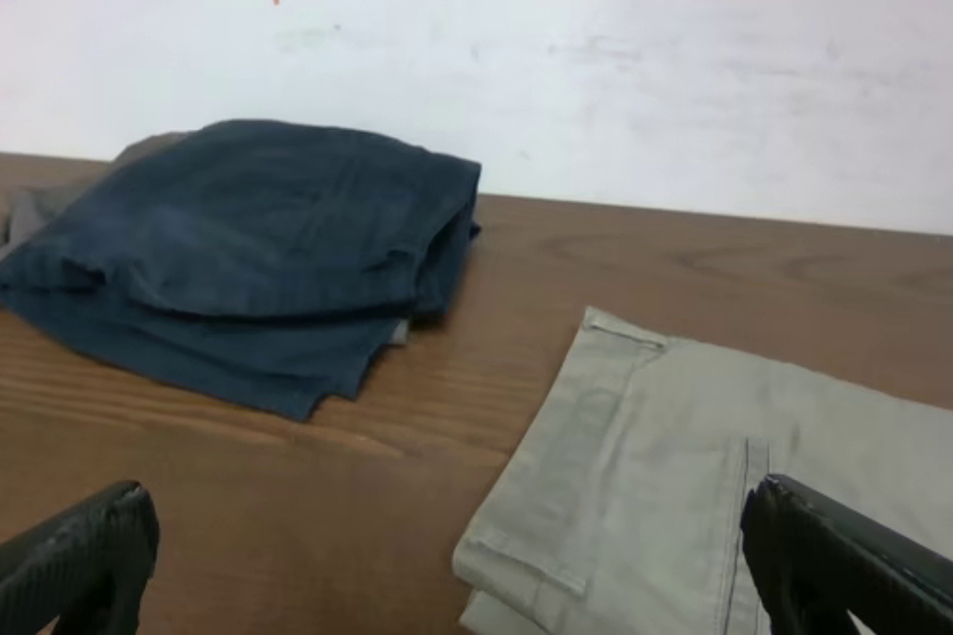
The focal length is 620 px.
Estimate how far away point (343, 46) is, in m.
0.559
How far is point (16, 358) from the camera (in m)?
0.365
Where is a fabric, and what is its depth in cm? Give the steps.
Pixel: (238, 264)
Opposite edges: (76, 200), (445, 309)
Size in the image = √((445 − 76)² + (309 − 200)²) = 385 px
True size ≈ 25.3 cm
Distance from the camera = focal length × true size / size in the image = 620 × 25.3 / 385 = 40.7 cm
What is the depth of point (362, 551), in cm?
27.3
